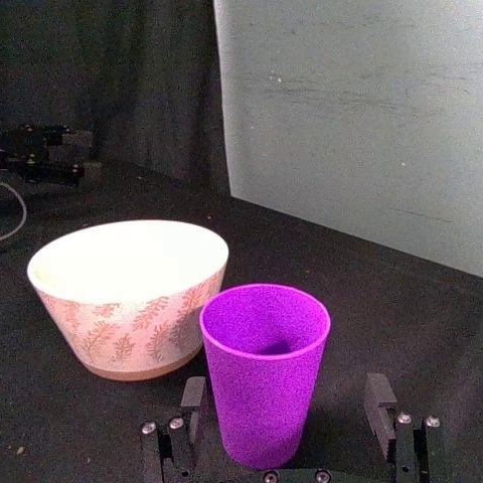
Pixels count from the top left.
width of the cup at [265, 331]?
Options: 5.4 centimeters | 11.8 centimeters | 2.5 centimeters
=> 5.4 centimeters
Please tell me how long the cup at [265, 331] is.
Options: 4.6 centimeters | 19.3 centimeters | 2.2 centimeters | 9.4 centimeters
=> 9.4 centimeters
What depth does the camera see the leaf-patterned bowl at?
Options: 33.1 centimeters | 70.0 centimeters | 148.2 centimeters | 15.6 centimeters
=> 33.1 centimeters
Please estimate how far the leaf-patterned bowl at [124, 287] lies from the cup at [265, 331].
Options: 15.1 centimeters | 10.5 centimeters
=> 15.1 centimeters
Could you estimate how far the cup at [265, 331] is from the camera?
Options: 23.6 centimeters | 37.4 centimeters
=> 23.6 centimeters
